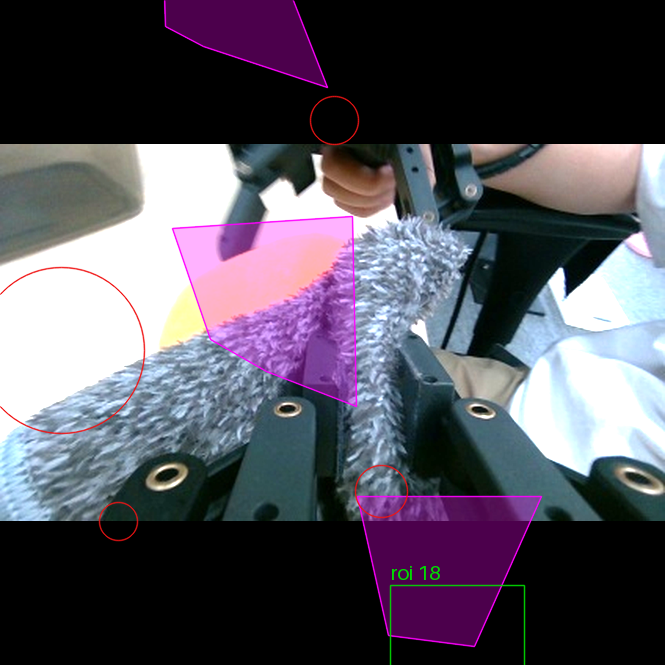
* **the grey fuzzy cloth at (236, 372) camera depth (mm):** 87
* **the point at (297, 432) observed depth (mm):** 63
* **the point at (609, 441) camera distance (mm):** 246
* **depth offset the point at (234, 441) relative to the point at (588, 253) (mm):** -986
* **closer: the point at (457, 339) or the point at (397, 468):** point at (397, 468)
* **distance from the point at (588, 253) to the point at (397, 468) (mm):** 1306
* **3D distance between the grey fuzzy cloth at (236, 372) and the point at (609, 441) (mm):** 285
